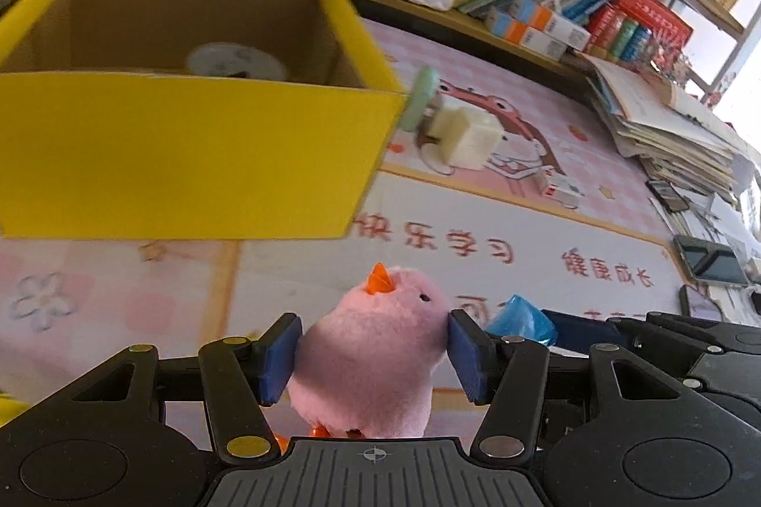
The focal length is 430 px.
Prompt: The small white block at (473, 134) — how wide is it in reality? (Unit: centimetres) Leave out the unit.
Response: 5.1

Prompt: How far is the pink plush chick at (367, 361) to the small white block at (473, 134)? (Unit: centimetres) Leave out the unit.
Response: 29.4

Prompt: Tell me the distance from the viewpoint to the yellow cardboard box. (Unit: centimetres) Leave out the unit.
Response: 17.1

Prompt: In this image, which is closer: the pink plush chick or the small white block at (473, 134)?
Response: pink plush chick

